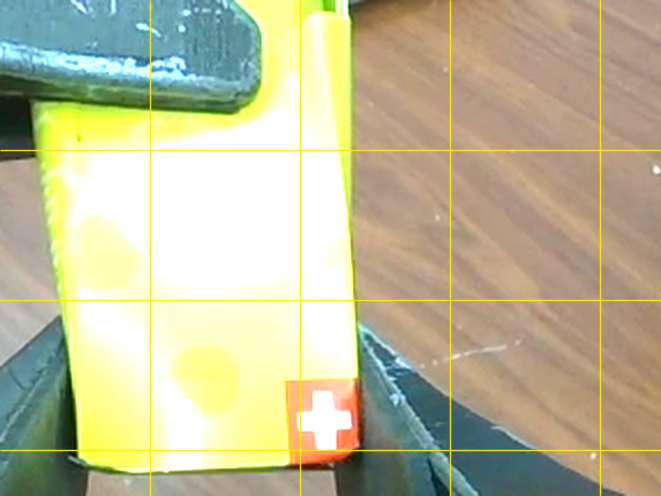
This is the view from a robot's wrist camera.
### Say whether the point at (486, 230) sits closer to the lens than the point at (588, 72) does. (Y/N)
Y

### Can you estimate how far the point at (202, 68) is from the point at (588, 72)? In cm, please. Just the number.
39.7

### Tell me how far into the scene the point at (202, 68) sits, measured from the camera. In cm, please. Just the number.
12.2

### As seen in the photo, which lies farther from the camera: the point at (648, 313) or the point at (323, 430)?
point at (648, 313)

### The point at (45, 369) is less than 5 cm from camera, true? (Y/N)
N

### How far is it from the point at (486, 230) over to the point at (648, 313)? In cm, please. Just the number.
7.5

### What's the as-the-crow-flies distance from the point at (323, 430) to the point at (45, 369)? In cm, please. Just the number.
3.7

